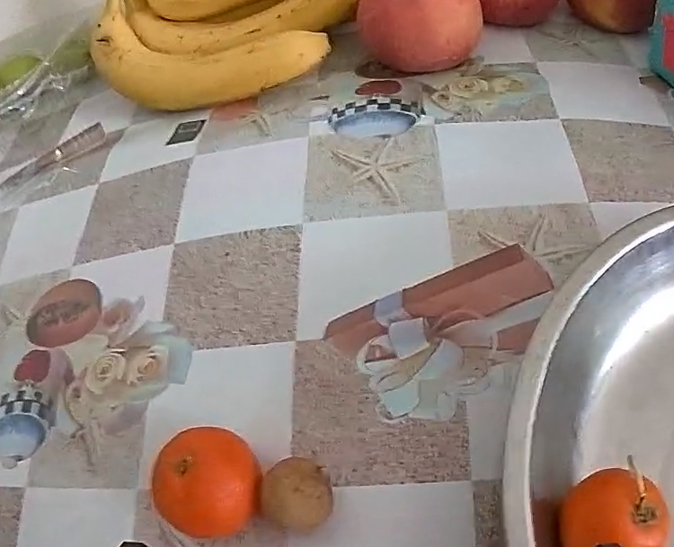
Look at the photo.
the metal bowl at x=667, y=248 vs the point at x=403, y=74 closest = metal bowl at x=667, y=248
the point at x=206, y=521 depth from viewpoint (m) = 0.164
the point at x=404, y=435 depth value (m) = 0.190
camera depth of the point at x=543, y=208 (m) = 0.236
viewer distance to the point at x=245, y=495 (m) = 0.168
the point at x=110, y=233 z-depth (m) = 0.287
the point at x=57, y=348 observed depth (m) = 0.252
